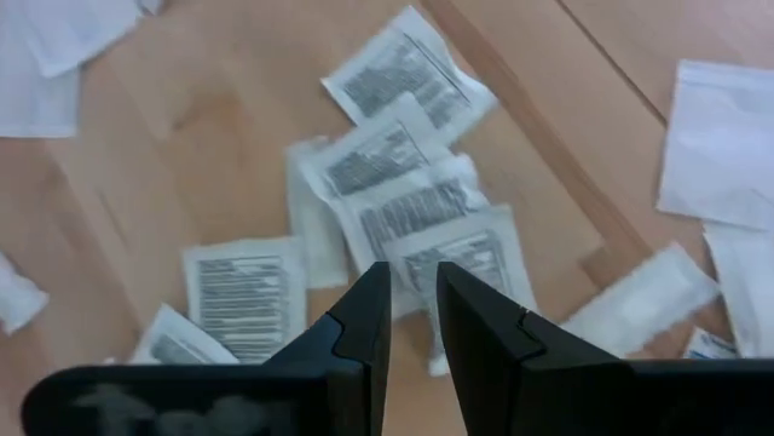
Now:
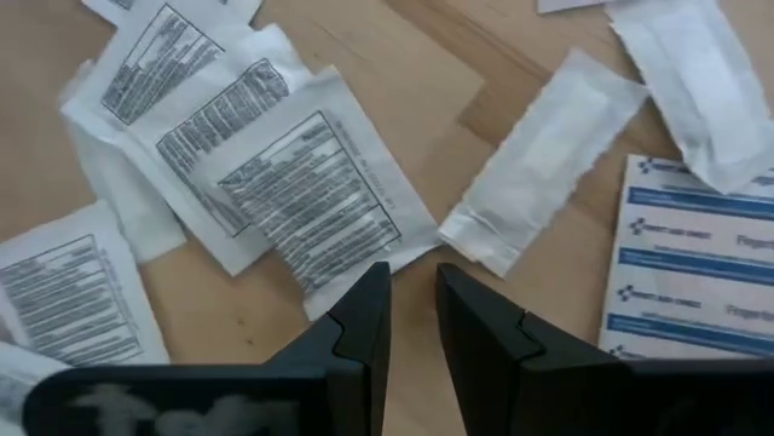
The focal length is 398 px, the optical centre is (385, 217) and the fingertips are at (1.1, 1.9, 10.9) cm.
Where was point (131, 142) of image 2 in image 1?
[342, 207]
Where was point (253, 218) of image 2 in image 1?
[421, 291]
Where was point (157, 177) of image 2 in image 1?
[352, 236]
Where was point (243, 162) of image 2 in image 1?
[425, 249]
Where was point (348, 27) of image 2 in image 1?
[520, 175]
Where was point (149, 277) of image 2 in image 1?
[311, 302]
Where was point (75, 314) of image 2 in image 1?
[246, 312]
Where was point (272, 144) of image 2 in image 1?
[449, 243]
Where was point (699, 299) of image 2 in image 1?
out of view
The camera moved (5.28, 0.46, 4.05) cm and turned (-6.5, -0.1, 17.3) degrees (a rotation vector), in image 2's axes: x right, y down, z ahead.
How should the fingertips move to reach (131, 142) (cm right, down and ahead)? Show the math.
Same point in image 1: (342, 207)
Lens distortion: small
Corrected for the turn = (342, 207) rotated by (6.5, 0.1, -17.3) degrees = (335, 175)
Disparity in x = 335 − 131 = 204 px
Pixels from centre = 335 − 385 = -50 px
Depth = (focal length × move right − pixels from centre × move ahead) ÷ disparity = (398 × 5.28 − (-50) × 4.05) ÷ 204 = (2101.44 − (-202.5)) ÷ 204 = 2303.94 ÷ 204 = 11.3 cm
Right of the camera = (x − centre x) × depth ÷ focal length = (131 − 385) × 11.3 ÷ 398 = -7.2 cm
Down from the camera = (y − centre y) × depth ÷ focal length = (142 − 217) × 11.3 ÷ 398 = -2.1 cm
From the fingertips = (right, down, depth) − fingertips = (-7.2, -2.1, 11.3) − (1.1, 1.9, 10.9) = (-8.3, -4.0, 0.4) cm
Between the fingers? no
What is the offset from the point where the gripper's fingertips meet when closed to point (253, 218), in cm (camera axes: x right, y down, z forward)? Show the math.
Same point in image 1: (421, 291)
Lens distortion: small
Corrected for the turn = (421, 291) rotated by (6.5, 0.1, -17.3) degrees = (435, 232)
Disparity in x = 435 − 253 = 182 px
Pixels from centre = 435 − 385 = 50 px
Depth = (focal length × move right − pixels from centre × move ahead) ÷ disparity = (398 × 5.28 − 50 × 4.05) ÷ 182 = (2101.44 − 202.5) ÷ 182 = 1898.94 ÷ 182 = 10.4 cm
Right of the camera = (x − centre x) × depth ÷ focal length = (253 − 385) × 10.4 ÷ 398 = -3.4 cm
Down from the camera = (y − centre y) × depth ÷ focal length = (218 − 217) × 10.4 ÷ 398 = 0.0 cm
From the fingertips = (right, down, depth) − fingertips = (-3.4, 0.0, 10.4) − (1.1, 1.9, 10.9) = (-4.5, -1.9, -0.5) cm
Between the fingers? no
